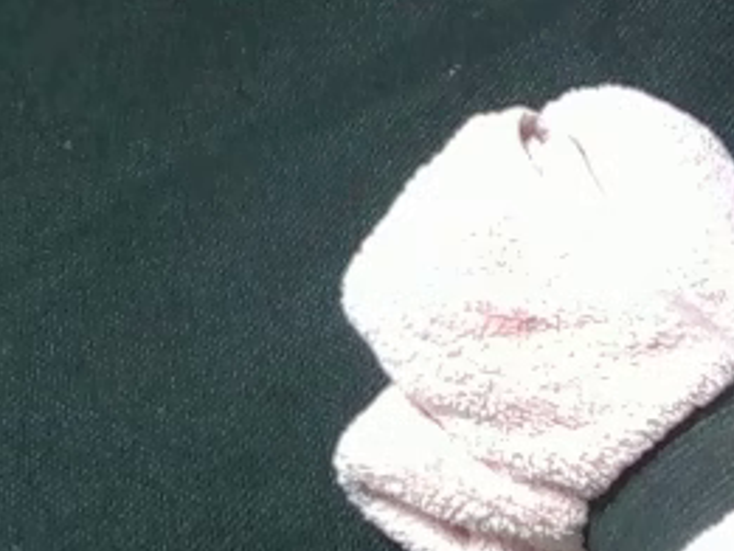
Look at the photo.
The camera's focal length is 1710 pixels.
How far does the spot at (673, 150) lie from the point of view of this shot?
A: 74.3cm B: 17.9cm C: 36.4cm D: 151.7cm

C

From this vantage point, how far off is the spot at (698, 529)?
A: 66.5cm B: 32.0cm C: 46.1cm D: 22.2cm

B

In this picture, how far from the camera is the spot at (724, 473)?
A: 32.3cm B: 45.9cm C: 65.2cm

A

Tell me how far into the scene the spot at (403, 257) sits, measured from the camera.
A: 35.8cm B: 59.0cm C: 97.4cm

A

